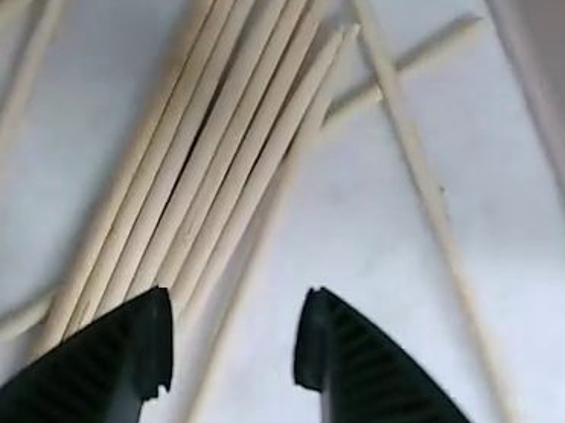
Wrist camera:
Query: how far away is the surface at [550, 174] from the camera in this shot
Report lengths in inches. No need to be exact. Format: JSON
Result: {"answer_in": 9}
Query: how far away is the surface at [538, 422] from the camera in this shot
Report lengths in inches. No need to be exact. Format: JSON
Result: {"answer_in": 9}
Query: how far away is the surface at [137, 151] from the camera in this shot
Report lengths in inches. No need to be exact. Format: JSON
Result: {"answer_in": 8}
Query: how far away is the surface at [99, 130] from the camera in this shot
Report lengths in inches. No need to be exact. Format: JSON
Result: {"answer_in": 8}
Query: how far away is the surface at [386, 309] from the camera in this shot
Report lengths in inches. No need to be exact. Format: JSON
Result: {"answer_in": 8}
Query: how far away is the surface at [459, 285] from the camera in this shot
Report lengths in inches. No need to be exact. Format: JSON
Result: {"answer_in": 9}
